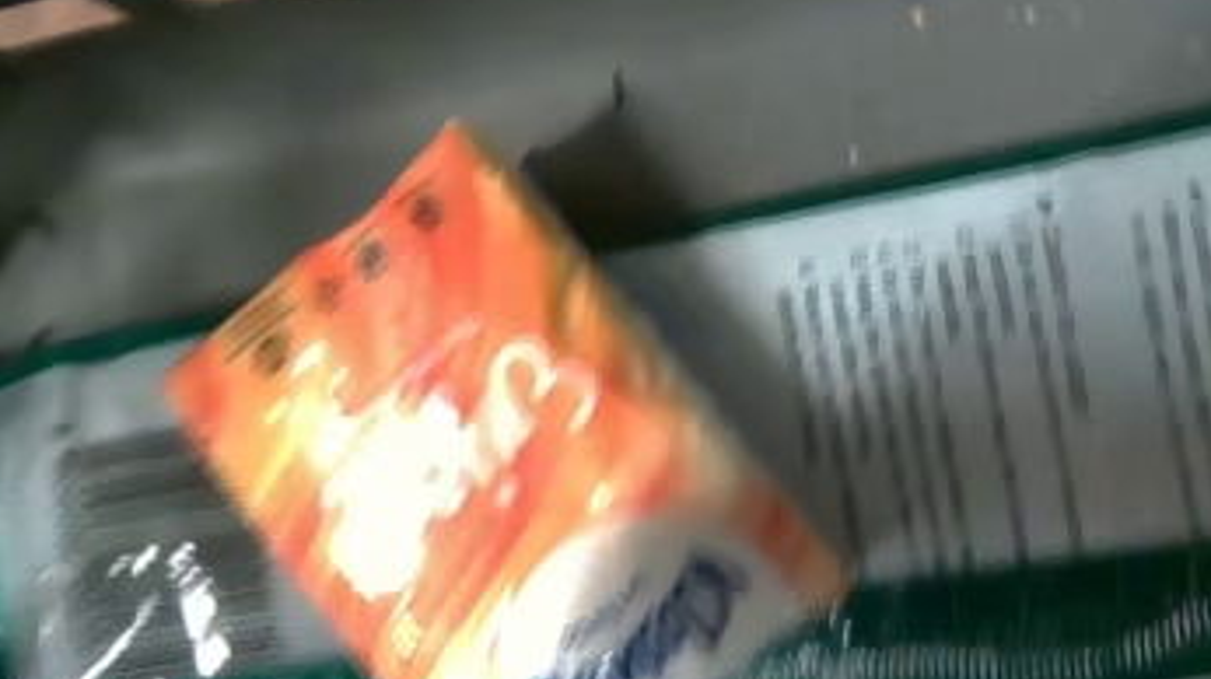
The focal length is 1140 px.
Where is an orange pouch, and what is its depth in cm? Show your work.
Location: (537, 537)
Opposite edges: (334, 621), (658, 349)
Apparent span = sqrt((658 - 334)^2 + (621 - 349)^2) = 423 px
Actual span: about 5.0 cm
Depth = focal length * actual span / apparent span = 1140 * 5.0 / 423 = 13.5 cm
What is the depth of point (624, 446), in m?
0.130
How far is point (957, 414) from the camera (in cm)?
15.1
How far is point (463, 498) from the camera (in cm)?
13.2
